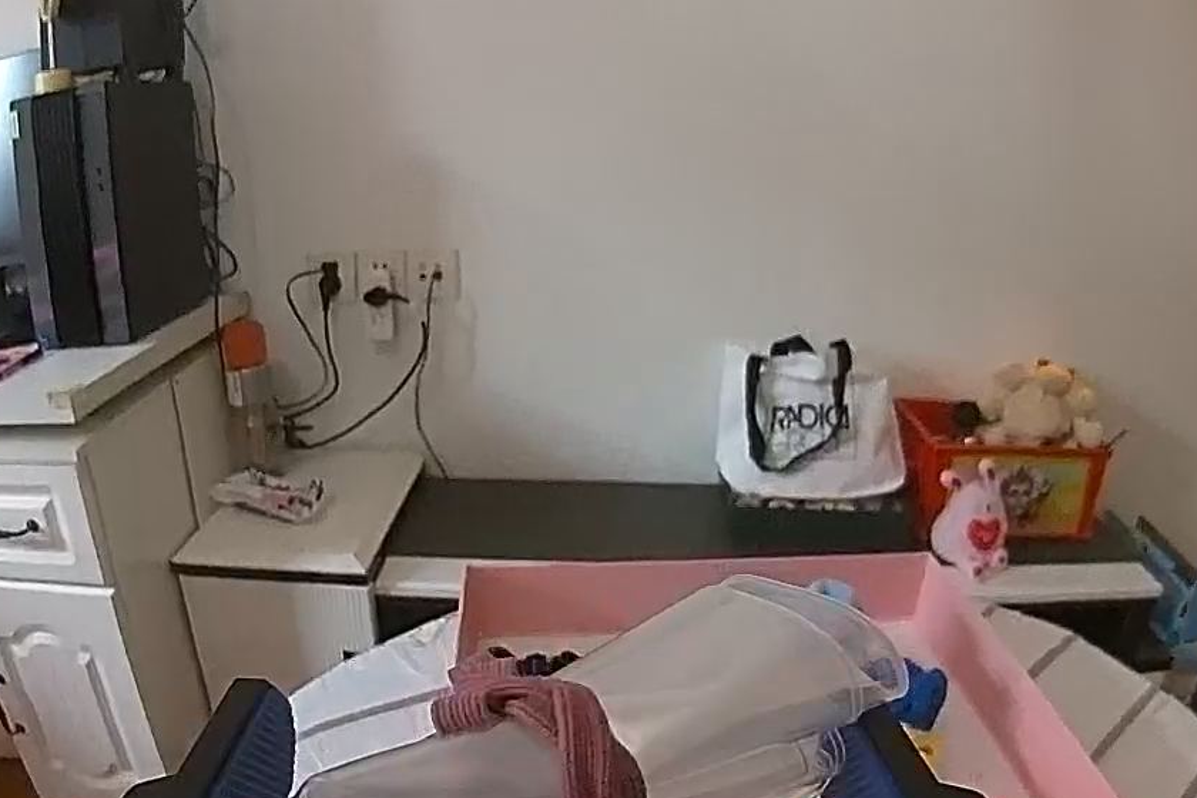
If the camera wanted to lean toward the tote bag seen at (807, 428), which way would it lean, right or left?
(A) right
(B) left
A
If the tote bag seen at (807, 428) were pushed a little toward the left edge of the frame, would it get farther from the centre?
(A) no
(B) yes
A
